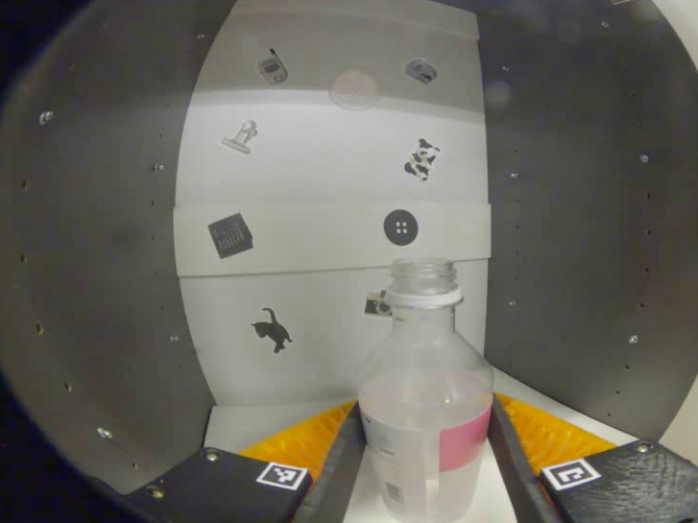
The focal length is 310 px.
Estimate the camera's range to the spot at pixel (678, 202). That's 11.6 centimetres.
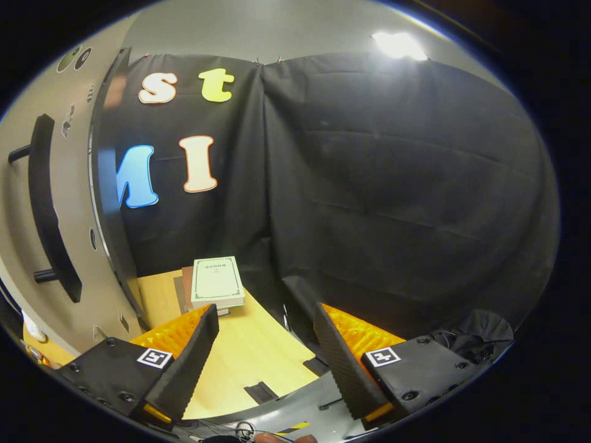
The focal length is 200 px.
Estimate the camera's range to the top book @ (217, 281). That's 58.3 centimetres.
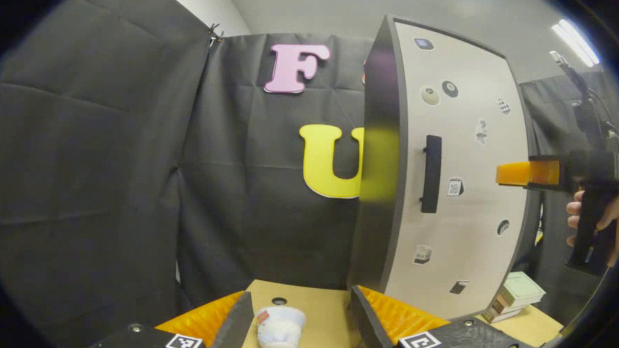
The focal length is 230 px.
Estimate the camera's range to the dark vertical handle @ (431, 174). That's 36.2 centimetres.
